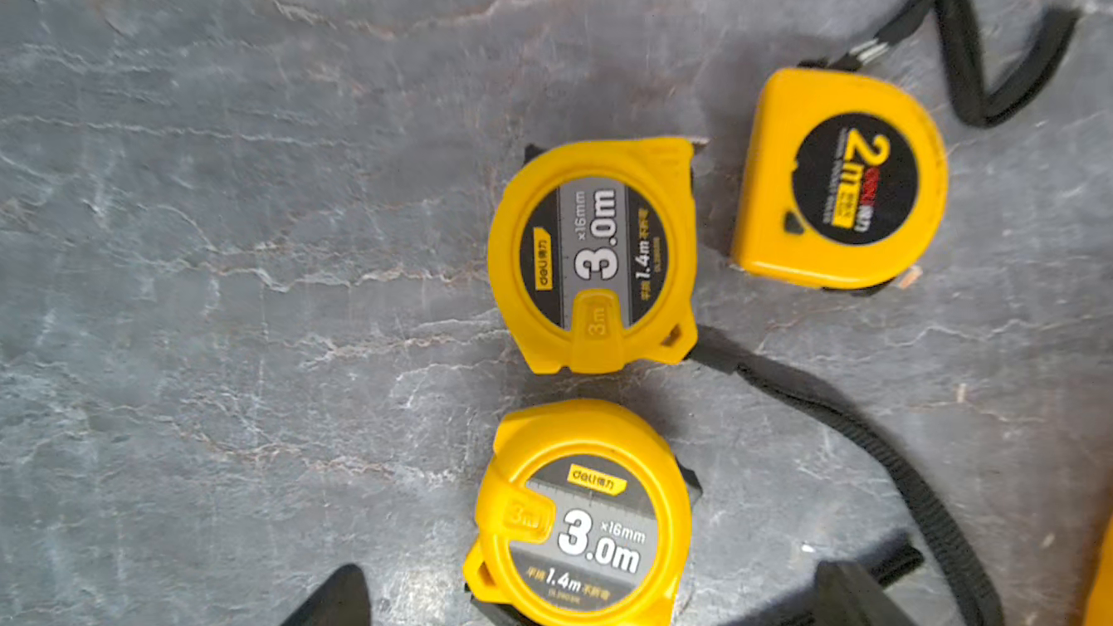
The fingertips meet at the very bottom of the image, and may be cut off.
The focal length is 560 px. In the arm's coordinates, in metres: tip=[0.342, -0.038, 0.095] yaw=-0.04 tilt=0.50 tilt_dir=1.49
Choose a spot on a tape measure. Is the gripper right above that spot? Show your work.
Tape measure: at (580, 551)
Going straight down, the gripper lands at: (581, 492)
Error right in the image ≈ 0.000 m
Error up in the image ≈ -0.015 m
Image right, in the arm's axes = (cos(yaw), sin(yaw)) = (cos(-0.04), sin(-0.04)) = (0.999, -0.040)
Image up, in the arm's axes = (-sin(yaw), cos(yaw)) = (0.040, 0.999)
Move = error right × image right + error up × image up = 0.000 × (0.999, -0.040) + (-0.015) × (0.040, 0.999) = (-0.001, -0.015) m
Goal = tip + move = (0.342, -0.038) + (-0.001, -0.015) = (0.341, -0.053) m
Length of the move = √((-0.001)² + (-0.015)²) = 0.015 m
Lined up (within 0.02 m)? 0.015 < 0.02, so yes
